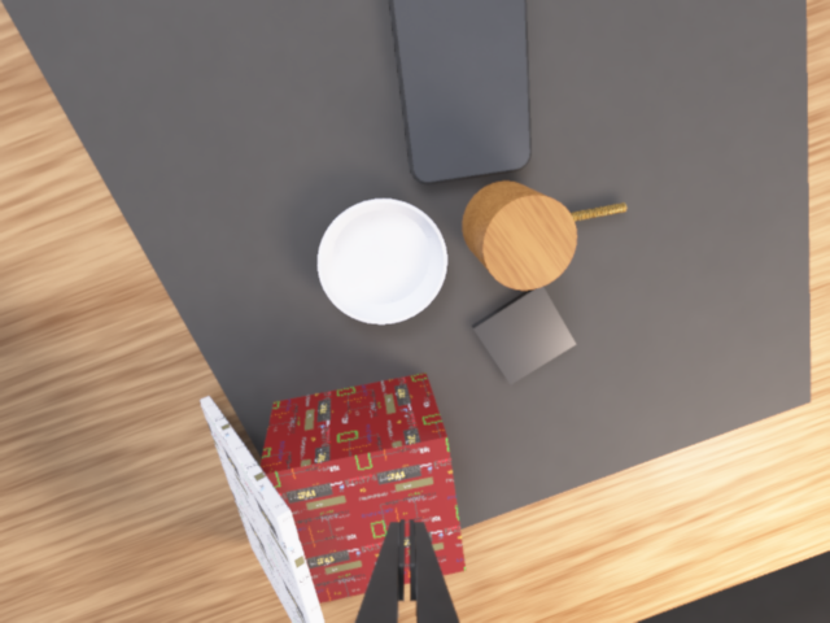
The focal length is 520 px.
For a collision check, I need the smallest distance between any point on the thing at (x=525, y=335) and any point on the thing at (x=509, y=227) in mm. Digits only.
23

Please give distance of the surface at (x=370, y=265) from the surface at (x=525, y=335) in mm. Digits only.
116

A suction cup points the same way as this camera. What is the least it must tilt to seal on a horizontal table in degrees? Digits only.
23

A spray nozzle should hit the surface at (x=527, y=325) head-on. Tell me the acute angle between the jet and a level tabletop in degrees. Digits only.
90

